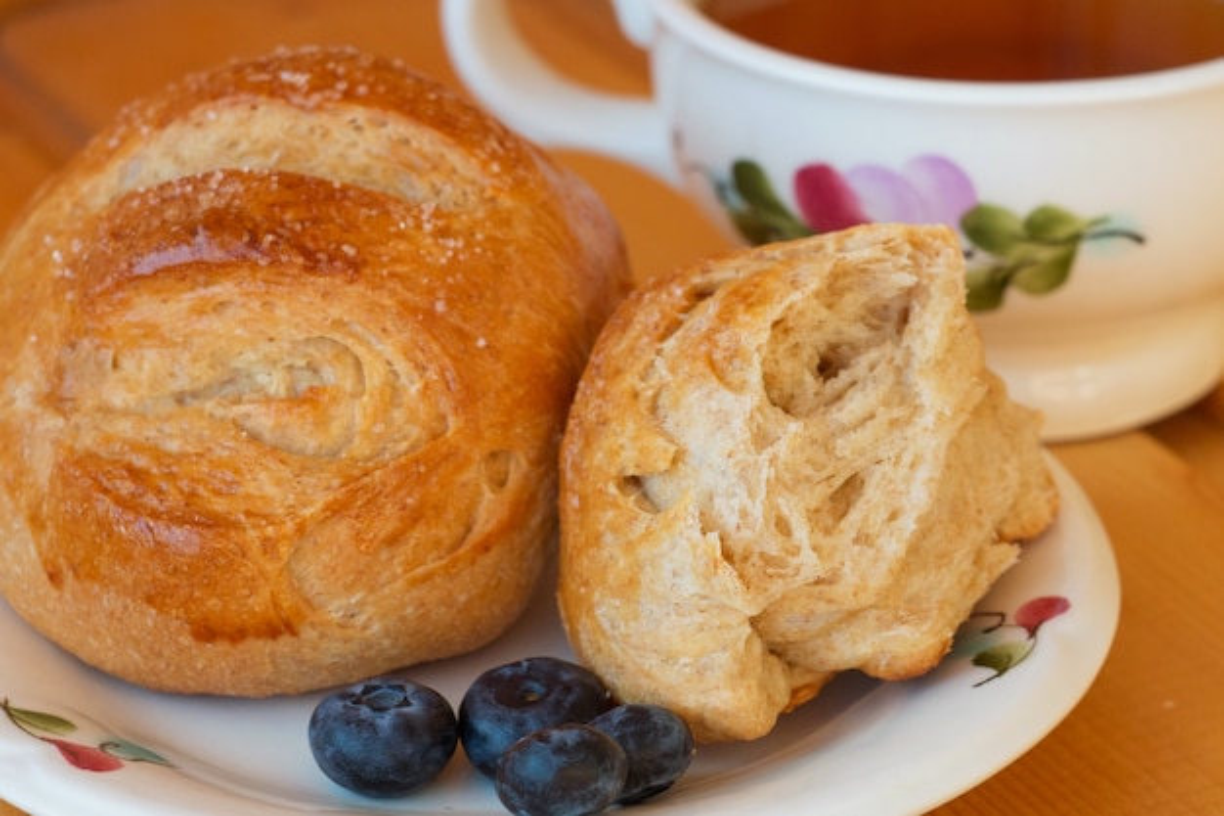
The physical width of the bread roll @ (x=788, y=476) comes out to 2.3 inches.
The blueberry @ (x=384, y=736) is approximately 0.6 inches in width.
